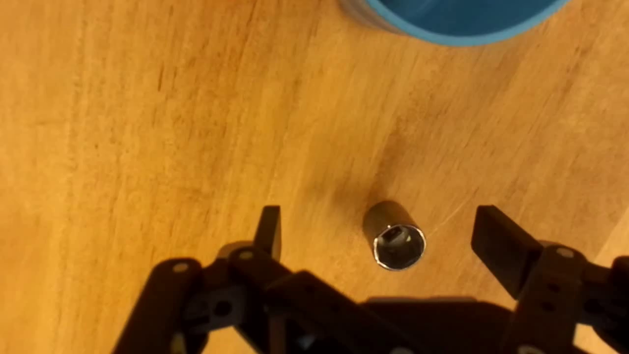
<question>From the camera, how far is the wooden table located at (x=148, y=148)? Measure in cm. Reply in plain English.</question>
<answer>The depth of the wooden table located at (x=148, y=148) is 18.4 centimeters.</answer>
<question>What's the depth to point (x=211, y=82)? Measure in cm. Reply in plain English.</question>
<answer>Point (x=211, y=82) appears at a camera distance of 17.6 centimeters.</answer>
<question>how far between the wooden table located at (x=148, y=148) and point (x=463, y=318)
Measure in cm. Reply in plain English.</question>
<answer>The distance from the wooden table located at (x=148, y=148) to point (x=463, y=318) is 16.2 centimeters.</answer>
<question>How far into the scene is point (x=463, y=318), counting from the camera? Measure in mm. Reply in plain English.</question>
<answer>The camera is separated from point (x=463, y=318) by 89 millimeters.</answer>
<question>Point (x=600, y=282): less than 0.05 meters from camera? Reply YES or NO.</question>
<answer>NO</answer>
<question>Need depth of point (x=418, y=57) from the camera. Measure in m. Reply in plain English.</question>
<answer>The distance from the camera to point (x=418, y=57) is 0.177 meters.</answer>
